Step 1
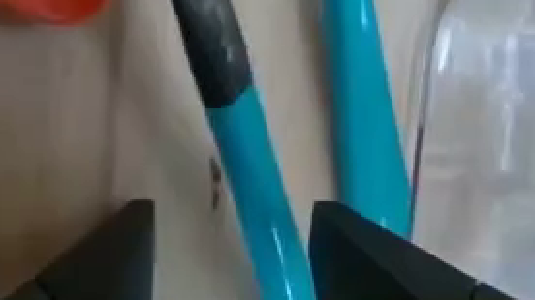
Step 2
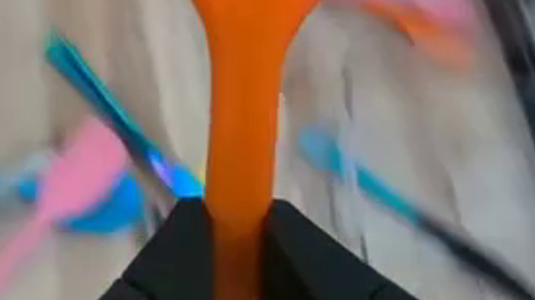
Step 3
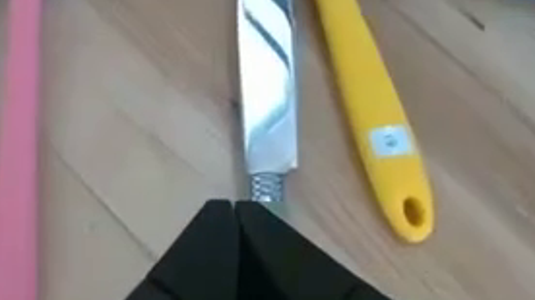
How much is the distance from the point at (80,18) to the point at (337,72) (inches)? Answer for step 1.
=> Approx. 2.6 inches.
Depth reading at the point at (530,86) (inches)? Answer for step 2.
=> Approx. 22.7 inches.
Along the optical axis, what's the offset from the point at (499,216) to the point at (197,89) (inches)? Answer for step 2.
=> Approx. -2.8 inches.
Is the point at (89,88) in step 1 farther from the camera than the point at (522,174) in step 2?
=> No.
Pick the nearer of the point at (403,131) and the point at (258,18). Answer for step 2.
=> The point at (258,18).
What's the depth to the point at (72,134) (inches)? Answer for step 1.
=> Approx. 3.8 inches.
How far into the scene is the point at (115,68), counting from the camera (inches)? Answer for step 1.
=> Approx. 4.0 inches.
